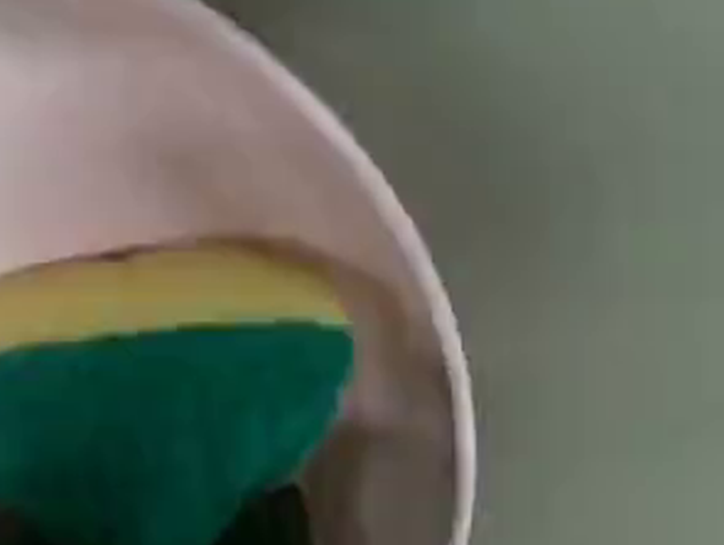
depth of the point at 200,150: 14.3 cm
the point at 644,200 or the point at 79,99 farther away: the point at 644,200
nearer to lens (the point at 131,42 / the point at 435,143): the point at 131,42
the point at 146,47 z-depth: 13.1 cm
the point at 600,263 depth from viewpoint: 17.7 cm
